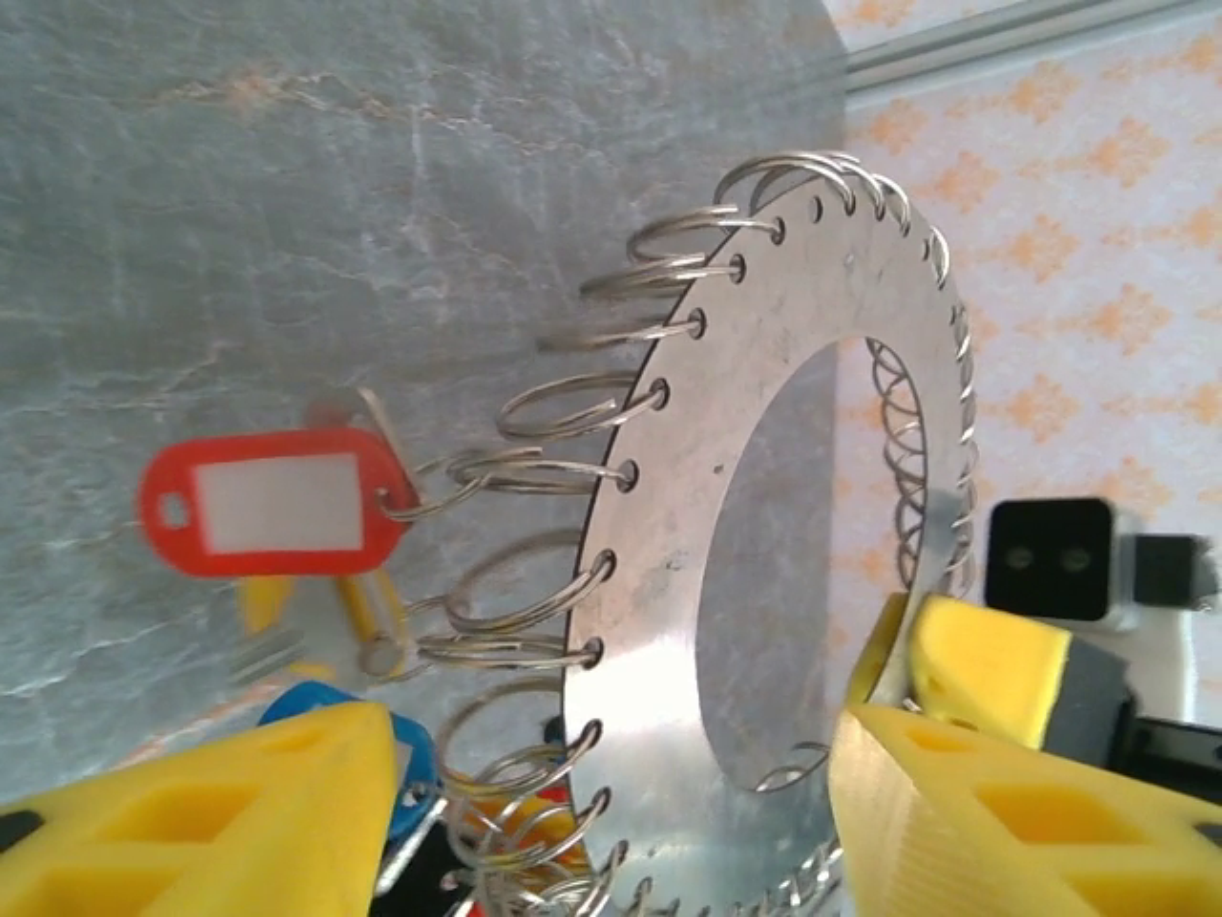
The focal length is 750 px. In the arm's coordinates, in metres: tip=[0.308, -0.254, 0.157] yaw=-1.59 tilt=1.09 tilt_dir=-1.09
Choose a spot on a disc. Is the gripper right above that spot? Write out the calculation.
Disc: at (764, 478)
Going straight down, the gripper lands at: (68, 615)
Error right in the image: about 0.425 m
Error up in the image: about 0.013 m
Image right, in the arm's axes = (cos(yaw), sin(yaw)) = (cos(-1.59), sin(-1.59)) = (-0.019, -1.000)
Image up, in the arm's axes = (-sin(yaw), cos(yaw)) = (1.000, -0.019)
Move = error right * image right + error up * image up = 0.425 * (-0.019, -1.000) + 0.013 * (1.000, -0.019) = (0.005, -0.425) m
Target = tip + move = (0.308, -0.254) + (0.005, -0.425) = (0.313, -0.679) m
Length of the move = sqrt(0.005^2 + (-0.425)^2) = 0.425 m
Lined up (within 0.02 m)? 0.425 >= 0.02, so no
